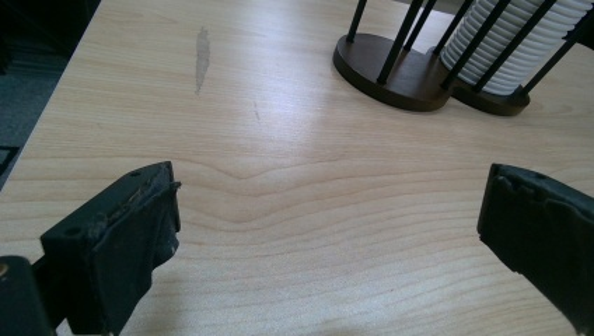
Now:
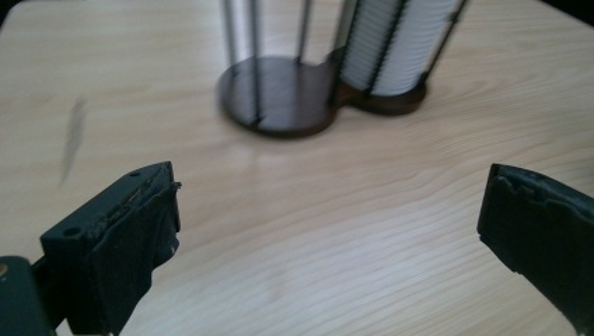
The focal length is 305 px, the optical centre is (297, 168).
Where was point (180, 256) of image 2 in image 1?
[320, 182]
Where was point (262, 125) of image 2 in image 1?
[385, 87]
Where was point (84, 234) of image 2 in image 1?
on the gripper
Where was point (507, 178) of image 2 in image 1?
on the gripper
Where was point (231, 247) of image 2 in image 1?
[368, 186]
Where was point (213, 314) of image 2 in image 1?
[361, 242]
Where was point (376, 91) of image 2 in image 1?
[485, 88]
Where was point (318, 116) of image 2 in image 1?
[434, 93]
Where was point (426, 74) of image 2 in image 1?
[532, 82]
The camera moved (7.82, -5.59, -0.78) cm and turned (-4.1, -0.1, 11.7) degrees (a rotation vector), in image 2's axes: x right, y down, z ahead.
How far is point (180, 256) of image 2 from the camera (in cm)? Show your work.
Same point in image 1: (320, 182)
Lens distortion: small
With the camera's turn undone = (320, 182) rotated by (4.1, 0.1, -11.7) degrees = (321, 155)
Shift in x = 321 − 180 = 141 px
Pixels from centre = 321 − 297 = 24 px
Depth = (focal length × move right − pixels from centre × move ahead) ÷ shift = (305 × 7.82 − 24 × (-0.78)) ÷ 141 = (2385.1 − (-18.72)) ÷ 141 = 2403.82 ÷ 141 = 17.0 cm
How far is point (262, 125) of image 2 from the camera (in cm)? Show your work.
Same point in image 1: (385, 87)
Lens distortion: small
With the camera's turn undone = (385, 87) rotated by (4.1, 0.1, -11.7) degrees = (367, 46)
Shift in x = 367 − 262 = 105 px
Pixels from centre = 367 − 297 = 70 px
Depth = (focal length × move right − pixels from centre × move ahead) ÷ shift = (305 × 7.82 − 70 × (-0.78)) ÷ 105 = (2385.1 − (-54.6)) ÷ 105 = 2439.7 ÷ 105 = 23.2 cm
